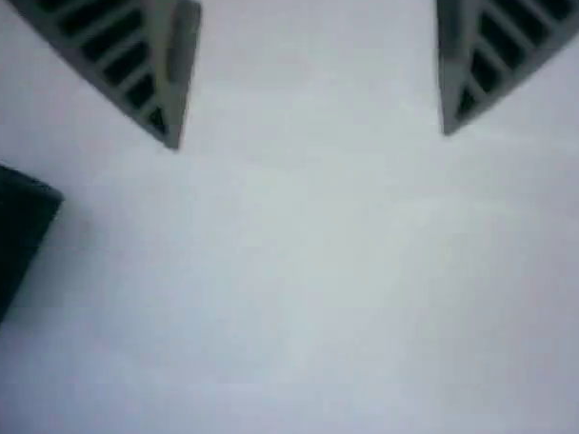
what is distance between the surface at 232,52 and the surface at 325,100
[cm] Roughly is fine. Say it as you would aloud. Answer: five centimetres
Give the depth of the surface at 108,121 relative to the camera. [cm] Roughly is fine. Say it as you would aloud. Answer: twenty-one centimetres
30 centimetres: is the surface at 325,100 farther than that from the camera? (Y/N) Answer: N
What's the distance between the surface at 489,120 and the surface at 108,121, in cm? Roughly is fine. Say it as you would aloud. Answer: nineteen centimetres
